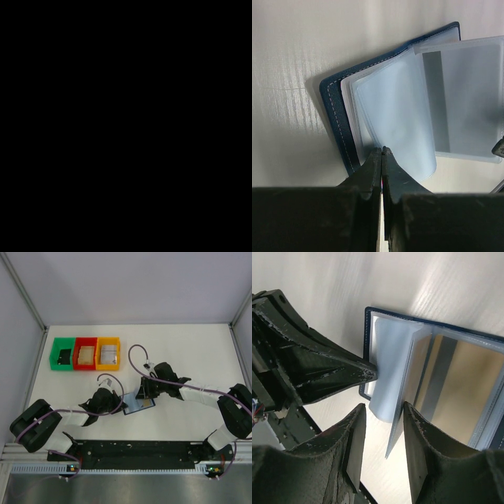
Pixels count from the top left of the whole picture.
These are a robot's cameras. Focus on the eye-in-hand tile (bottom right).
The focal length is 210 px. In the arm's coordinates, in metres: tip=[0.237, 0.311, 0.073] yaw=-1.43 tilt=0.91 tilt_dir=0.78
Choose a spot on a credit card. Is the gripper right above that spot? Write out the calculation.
Credit card: at (474, 388)
Where the gripper would land: (415, 395)
Gap right in the picture ≈ 0.046 m
Gap up in the picture ≈ 0.011 m
Picture right, in the arm's axes = (cos(yaw), sin(yaw)) = (cos(-1.43), sin(-1.43)) = (0.140, -0.990)
Picture up, in the arm's axes = (-sin(yaw), cos(yaw)) = (0.990, 0.140)
Move = gap right × picture right + gap up × picture up = 0.046 × (0.140, -0.990) + 0.011 × (0.990, 0.140) = (0.017, -0.044) m
Target = tip + move = (0.237, 0.311) + (0.017, -0.044) = (0.254, 0.267) m
Length of the move = √(0.017² + (-0.044)²) = 0.047 m
Lined up (within 0.02 m)? 0.047 ≥ 0.02, so no
